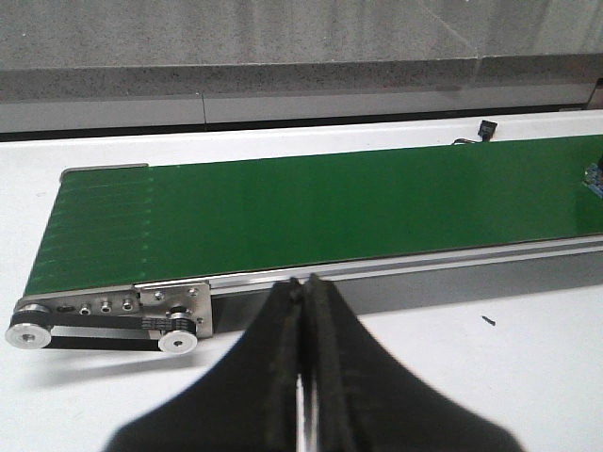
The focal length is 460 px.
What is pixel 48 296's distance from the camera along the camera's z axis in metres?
0.323

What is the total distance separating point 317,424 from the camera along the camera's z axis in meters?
0.082

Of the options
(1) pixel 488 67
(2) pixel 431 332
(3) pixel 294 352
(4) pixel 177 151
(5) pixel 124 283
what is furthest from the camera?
(1) pixel 488 67

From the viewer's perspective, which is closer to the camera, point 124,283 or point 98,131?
point 124,283

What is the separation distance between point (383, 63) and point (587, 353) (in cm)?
40.1

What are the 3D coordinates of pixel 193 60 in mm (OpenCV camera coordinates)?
(-135, -179, 574)

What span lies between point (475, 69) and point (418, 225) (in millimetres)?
343

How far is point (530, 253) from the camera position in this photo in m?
0.400

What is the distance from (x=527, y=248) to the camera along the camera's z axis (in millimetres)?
391

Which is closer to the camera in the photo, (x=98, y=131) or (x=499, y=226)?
(x=499, y=226)

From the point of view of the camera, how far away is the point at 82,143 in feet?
1.953

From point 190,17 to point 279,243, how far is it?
1.541 feet

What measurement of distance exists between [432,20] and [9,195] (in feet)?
2.115

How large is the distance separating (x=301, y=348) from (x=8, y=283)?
0.415 meters

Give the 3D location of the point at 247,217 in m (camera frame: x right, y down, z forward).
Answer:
(-0.048, 0.010, 0.399)

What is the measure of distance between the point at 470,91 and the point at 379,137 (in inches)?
6.18

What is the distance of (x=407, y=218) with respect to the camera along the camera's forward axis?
406 millimetres

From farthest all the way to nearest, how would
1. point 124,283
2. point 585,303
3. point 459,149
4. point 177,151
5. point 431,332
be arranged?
point 177,151, point 459,149, point 585,303, point 431,332, point 124,283

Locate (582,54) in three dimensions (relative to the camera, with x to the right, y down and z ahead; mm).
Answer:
(397, -214, 659)

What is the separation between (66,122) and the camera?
1.954 ft

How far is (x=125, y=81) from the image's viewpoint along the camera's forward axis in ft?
1.855

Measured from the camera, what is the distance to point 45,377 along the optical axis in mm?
352

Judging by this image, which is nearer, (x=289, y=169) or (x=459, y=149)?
(x=289, y=169)
